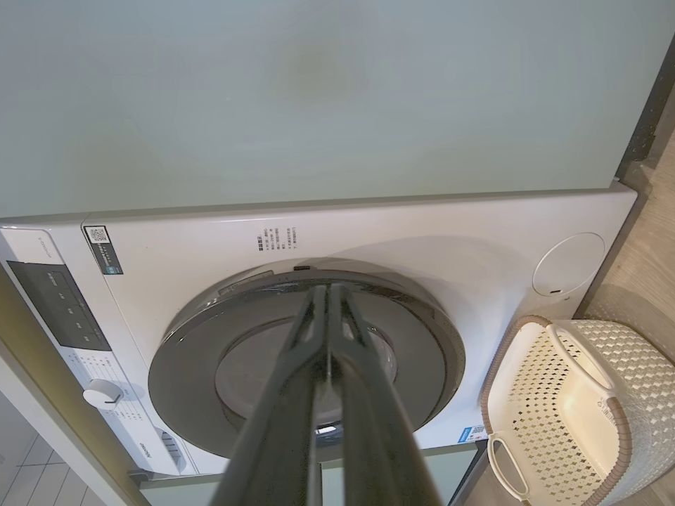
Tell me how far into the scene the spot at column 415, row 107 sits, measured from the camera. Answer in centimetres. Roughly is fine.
approximately 34 centimetres
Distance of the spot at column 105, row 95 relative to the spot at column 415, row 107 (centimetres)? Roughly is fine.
approximately 29 centimetres
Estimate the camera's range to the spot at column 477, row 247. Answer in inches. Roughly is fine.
approximately 18 inches
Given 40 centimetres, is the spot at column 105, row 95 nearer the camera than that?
yes
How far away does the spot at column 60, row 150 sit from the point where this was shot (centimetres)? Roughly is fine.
approximately 31 centimetres
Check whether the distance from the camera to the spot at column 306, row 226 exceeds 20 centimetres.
yes
